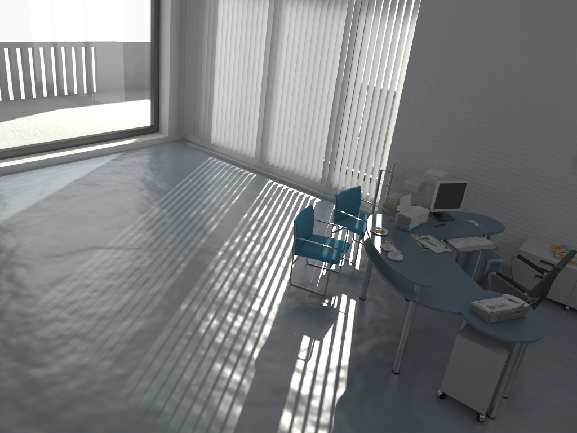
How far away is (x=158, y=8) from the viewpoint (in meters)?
8.18

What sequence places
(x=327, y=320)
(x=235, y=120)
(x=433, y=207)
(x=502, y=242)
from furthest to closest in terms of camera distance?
(x=235, y=120) > (x=502, y=242) > (x=433, y=207) > (x=327, y=320)

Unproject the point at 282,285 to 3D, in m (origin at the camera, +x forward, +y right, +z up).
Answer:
(5.10, -0.07, -0.70)

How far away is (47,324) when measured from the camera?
13.6 feet

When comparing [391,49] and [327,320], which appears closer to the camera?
[327,320]

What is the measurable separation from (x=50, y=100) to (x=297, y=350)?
554 centimetres

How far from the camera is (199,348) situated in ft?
13.4

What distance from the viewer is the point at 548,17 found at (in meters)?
5.08

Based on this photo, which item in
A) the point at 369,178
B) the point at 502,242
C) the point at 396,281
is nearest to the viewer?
the point at 396,281

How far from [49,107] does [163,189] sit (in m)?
2.20

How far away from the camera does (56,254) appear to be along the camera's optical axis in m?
5.13

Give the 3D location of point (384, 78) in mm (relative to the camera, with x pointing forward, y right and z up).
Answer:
(6961, 1330, 1927)

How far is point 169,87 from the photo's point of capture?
8.59 meters

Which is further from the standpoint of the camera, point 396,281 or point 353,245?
point 353,245

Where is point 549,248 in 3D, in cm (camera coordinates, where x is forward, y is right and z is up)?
(549, 287, -36)

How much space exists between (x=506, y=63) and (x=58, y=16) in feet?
19.5

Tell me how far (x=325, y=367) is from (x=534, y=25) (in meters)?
4.07

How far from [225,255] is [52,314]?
73.2 inches

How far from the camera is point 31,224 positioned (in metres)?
5.64

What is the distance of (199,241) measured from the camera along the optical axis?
18.8 feet

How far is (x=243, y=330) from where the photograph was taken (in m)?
4.36

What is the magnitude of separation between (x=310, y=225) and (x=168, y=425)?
254 centimetres

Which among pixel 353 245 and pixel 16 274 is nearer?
pixel 16 274
